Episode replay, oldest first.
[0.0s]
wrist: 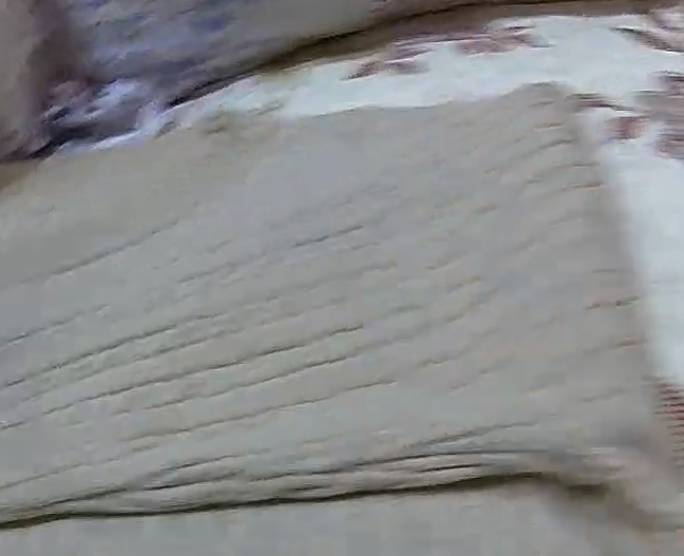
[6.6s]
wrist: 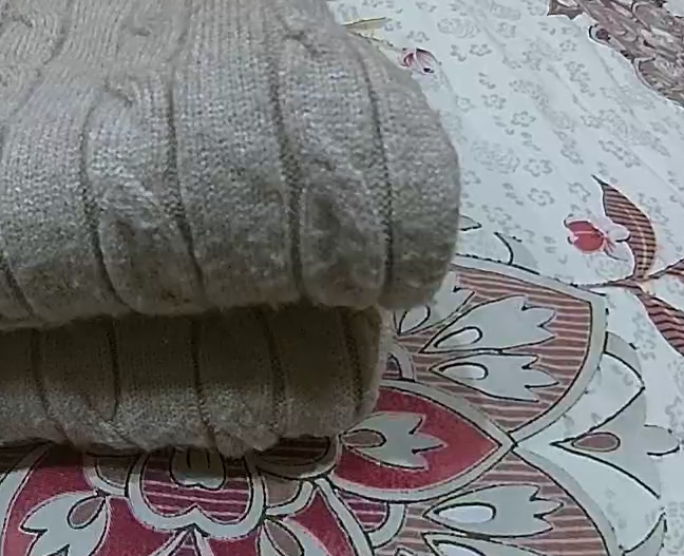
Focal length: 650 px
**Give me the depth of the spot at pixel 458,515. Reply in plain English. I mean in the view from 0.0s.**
Measured from the camera, the spot at pixel 458,515 is 14 centimeters away.

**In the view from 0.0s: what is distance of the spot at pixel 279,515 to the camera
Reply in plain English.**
The camera's distance to the spot at pixel 279,515 comes out to 14 centimeters.

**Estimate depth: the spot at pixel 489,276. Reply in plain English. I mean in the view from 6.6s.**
Measured from the camera, the spot at pixel 489,276 is 15 centimeters away.

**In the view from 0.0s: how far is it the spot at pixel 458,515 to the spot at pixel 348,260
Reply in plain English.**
The actual distance between the spot at pixel 458,515 and the spot at pixel 348,260 is close to 9 centimeters.

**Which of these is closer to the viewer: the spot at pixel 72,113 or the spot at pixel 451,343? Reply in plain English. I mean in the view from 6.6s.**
Of the spot at pixel 72,113 and the spot at pixel 451,343, the lower depth value goes to the spot at pixel 72,113.

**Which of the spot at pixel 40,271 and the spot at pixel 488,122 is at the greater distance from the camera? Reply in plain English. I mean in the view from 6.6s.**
Looking at the spot at pixel 40,271 and the spot at pixel 488,122, the one further back is the spot at pixel 488,122.

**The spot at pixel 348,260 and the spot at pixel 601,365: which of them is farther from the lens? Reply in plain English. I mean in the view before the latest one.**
Of the spot at pixel 348,260 and the spot at pixel 601,365, the one sitting further away is the spot at pixel 348,260.

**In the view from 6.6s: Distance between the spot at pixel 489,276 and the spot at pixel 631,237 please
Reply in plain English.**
Straight-line distance, the spot at pixel 489,276 to the spot at pixel 631,237: 5 centimeters.

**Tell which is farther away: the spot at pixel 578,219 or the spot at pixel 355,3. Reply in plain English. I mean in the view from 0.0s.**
Checking the spot at pixel 578,219 against the spot at pixel 355,3, the farther from the camera turns out to be the spot at pixel 355,3.

